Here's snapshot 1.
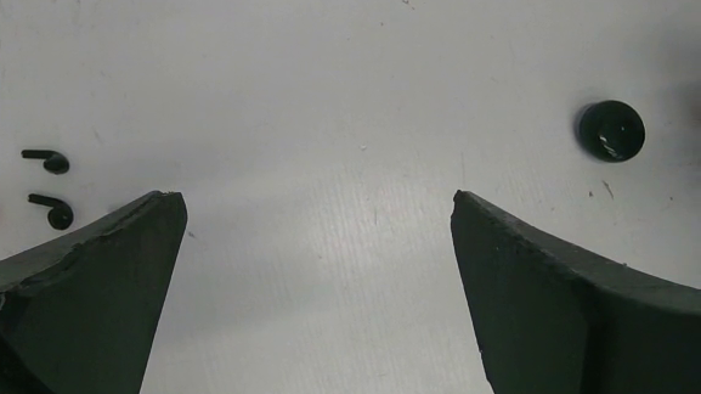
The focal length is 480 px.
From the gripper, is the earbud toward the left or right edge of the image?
left

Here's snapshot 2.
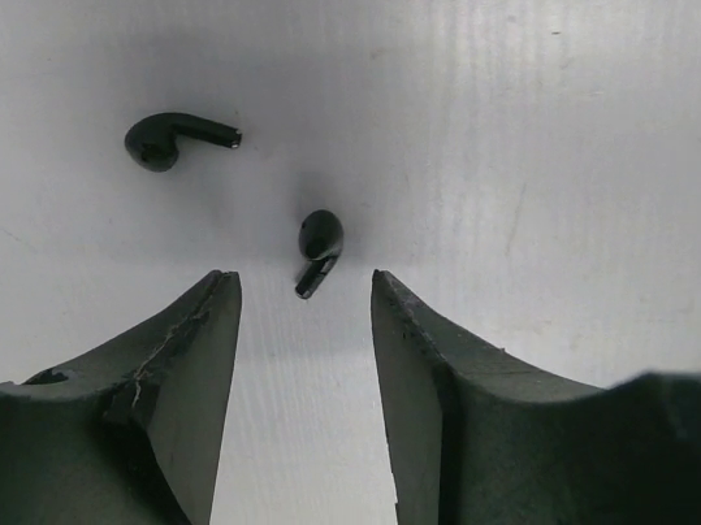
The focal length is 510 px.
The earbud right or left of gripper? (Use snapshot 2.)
left

